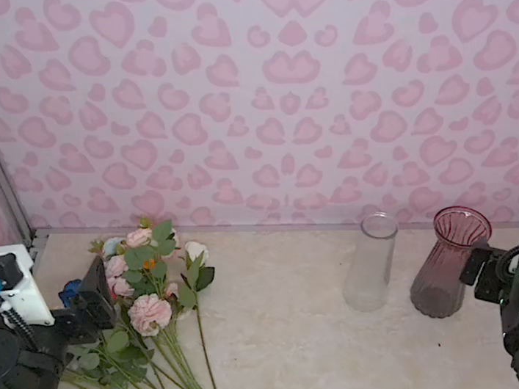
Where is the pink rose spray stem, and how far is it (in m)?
(161, 385), 0.967 m
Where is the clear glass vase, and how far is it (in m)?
(364, 291), 1.120 m
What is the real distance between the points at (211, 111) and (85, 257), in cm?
42.4
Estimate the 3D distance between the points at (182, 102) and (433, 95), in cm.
47.0
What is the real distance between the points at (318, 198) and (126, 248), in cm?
43.0
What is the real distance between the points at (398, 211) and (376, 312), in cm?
28.2
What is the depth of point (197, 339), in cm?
104.5
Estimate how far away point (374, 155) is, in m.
1.137
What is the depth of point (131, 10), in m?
0.912
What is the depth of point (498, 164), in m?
1.141
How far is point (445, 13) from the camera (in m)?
0.921
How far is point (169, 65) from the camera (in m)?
0.984
